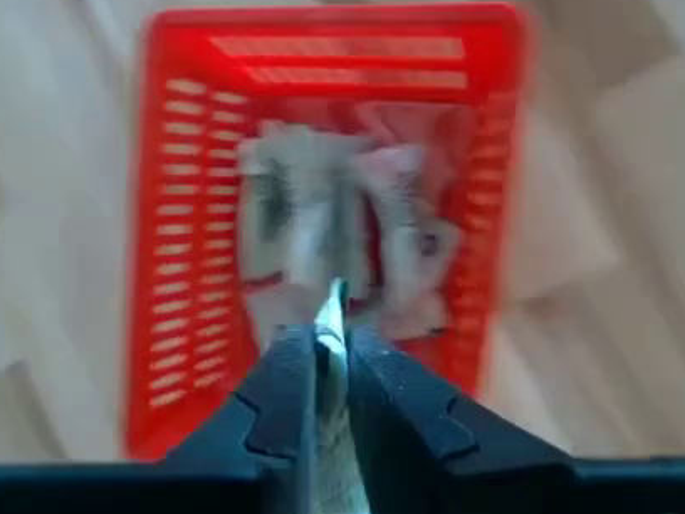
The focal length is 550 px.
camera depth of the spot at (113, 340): 0.251 m.
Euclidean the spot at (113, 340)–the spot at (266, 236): 0.101 m.
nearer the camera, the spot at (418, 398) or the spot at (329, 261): The spot at (418, 398).
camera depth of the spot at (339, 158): 0.199 m.
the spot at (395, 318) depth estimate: 0.192 m.
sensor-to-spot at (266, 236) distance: 0.212 m.
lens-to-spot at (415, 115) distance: 0.197 m.
